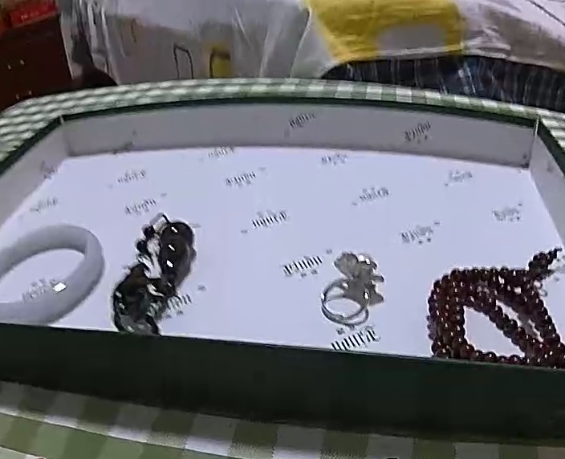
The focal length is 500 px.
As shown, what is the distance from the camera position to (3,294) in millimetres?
217

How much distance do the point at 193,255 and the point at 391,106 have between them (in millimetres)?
159

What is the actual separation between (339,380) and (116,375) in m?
0.075

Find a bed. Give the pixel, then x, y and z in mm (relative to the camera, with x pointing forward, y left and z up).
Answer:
(371,10), at (535, -99, 263)

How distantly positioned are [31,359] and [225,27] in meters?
0.619

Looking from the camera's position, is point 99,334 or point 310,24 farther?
point 310,24

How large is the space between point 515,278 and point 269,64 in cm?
45.8

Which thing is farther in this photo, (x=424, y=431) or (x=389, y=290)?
(x=389, y=290)

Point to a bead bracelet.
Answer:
[499,317]

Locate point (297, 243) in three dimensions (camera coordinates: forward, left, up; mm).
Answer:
(230, -7, -7)

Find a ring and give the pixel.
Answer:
(343, 295)

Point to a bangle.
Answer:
[41,284]

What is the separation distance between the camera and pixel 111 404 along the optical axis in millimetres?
160

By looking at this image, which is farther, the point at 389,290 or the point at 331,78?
the point at 331,78

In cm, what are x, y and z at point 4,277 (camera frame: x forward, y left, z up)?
(22.9, 14.5, -1.7)

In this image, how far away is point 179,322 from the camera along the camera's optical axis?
191 millimetres

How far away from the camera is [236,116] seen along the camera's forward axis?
318mm

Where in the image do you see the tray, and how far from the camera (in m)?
(258, 380), 0.140 m

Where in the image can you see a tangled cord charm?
[154,276]

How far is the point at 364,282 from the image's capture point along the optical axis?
19.8 cm

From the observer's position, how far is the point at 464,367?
4.78 inches

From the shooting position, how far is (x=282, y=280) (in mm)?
209

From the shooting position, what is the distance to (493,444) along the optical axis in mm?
137
